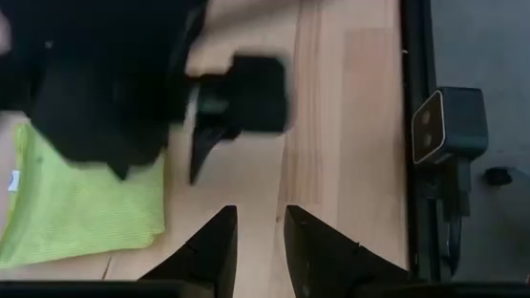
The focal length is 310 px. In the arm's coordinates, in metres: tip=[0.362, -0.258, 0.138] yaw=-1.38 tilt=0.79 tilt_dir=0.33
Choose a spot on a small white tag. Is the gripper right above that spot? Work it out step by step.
Small white tag: pixel (13, 182)
Spot straight below the gripper: (272, 272)
Error right in the image ≈ -0.257 m
Error up in the image ≈ 0.091 m
Image right, in the arm's axes = (cos(yaw), sin(yaw)) = (cos(-1.38), sin(-1.38)) = (0.190, -0.982)
Image up, in the arm's axes = (-sin(yaw), cos(yaw)) = (0.982, 0.190)
Move = error right · image right + error up · image up = -0.257 · (0.190, -0.982) + 0.091 · (0.982, 0.190) = (0.041, 0.270) m
Target = tip + move = (0.362, -0.258) + (0.041, 0.270) = (0.403, 0.012) m
Length of the move = √(0.041² + 0.270²) = 0.273 m
Lined up (within 0.02 m)? 0.273 ≥ 0.02, so no
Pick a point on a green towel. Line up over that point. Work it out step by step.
Green towel: pixel (81, 212)
Spot straight below the gripper: (272, 272)
Error right in the image ≈ -0.172 m
Error up in the image ≈ 0.057 m
Image right, in the arm's axes = (cos(yaw), sin(yaw)) = (cos(-1.38), sin(-1.38)) = (0.190, -0.982)
Image up, in the arm's axes = (-sin(yaw), cos(yaw)) = (0.982, 0.190)
Move = error right · image right + error up · image up = -0.172 · (0.190, -0.982) + 0.057 · (0.982, 0.190) = (0.023, 0.180) m
Target = tip + move = (0.362, -0.258) + (0.023, 0.180) = (0.385, -0.078) m
Length of the move = √(0.023² + 0.180²) = 0.181 m
Lined up before the move (within 0.02 m)? 0.181 ≥ 0.02, so no
